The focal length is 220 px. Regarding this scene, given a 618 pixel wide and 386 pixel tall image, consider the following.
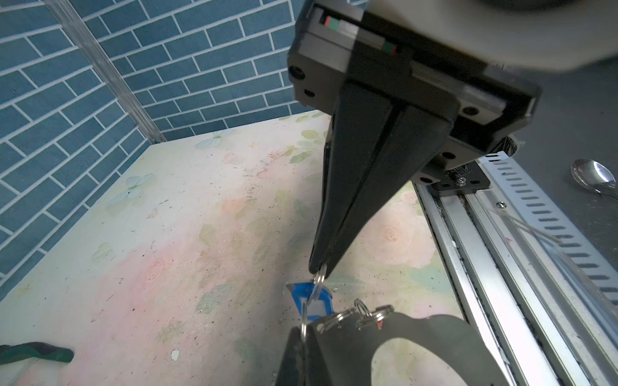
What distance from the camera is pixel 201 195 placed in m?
0.448

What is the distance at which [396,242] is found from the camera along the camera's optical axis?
0.904ft

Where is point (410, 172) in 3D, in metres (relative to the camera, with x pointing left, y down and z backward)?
(-0.045, -0.015, -0.089)

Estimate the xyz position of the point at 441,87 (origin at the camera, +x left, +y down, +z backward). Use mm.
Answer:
(-56, -46, -87)

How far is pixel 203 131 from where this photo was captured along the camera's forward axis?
0.729m

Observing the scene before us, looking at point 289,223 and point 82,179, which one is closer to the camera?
point 289,223

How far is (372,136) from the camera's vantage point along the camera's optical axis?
0.088m

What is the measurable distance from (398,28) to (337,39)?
0.024 m

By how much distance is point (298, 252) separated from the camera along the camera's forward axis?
30.0 cm

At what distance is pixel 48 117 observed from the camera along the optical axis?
0.491 meters

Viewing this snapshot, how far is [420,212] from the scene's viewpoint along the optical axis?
296 mm

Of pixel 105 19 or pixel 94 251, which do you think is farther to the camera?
pixel 105 19

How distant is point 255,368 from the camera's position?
0.222m

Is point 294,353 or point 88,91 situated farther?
point 88,91

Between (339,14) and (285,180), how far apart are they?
1.084 ft

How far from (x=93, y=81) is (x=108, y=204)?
1.101 ft

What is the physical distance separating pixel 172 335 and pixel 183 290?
0.055m
